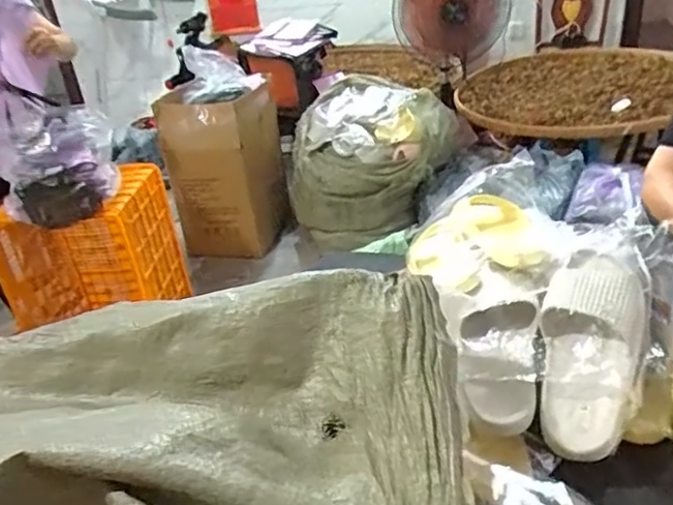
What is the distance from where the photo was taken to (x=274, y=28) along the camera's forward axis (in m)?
2.449

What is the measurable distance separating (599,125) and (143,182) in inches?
62.22

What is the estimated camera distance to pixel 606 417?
2.237 ft

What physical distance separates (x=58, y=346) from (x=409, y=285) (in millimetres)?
379

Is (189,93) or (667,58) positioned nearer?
(189,93)

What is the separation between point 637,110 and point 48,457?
89.72 inches

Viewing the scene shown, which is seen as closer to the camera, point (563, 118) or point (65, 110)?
point (65, 110)

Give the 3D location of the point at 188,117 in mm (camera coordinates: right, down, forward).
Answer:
(-532, -486, 2176)

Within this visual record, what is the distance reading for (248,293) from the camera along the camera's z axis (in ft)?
2.126

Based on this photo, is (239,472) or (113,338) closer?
(239,472)

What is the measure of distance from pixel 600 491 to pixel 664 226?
1.426 feet

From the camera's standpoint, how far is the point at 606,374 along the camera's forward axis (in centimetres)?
68.6

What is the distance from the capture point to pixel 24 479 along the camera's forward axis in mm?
436

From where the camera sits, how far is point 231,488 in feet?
1.507

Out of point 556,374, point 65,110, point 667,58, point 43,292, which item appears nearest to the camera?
point 556,374

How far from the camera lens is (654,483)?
70.2cm

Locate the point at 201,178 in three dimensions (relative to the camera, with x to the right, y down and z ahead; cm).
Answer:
(-51.9, -28.4, 231.9)

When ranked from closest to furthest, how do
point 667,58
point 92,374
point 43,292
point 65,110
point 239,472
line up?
point 239,472
point 92,374
point 65,110
point 43,292
point 667,58

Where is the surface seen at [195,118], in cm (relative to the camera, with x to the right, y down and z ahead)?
(-50.6, -48.2, 217.7)

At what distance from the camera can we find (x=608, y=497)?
2.247 feet

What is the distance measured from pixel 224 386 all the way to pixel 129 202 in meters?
1.240

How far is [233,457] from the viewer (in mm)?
494

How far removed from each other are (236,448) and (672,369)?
1.725 feet
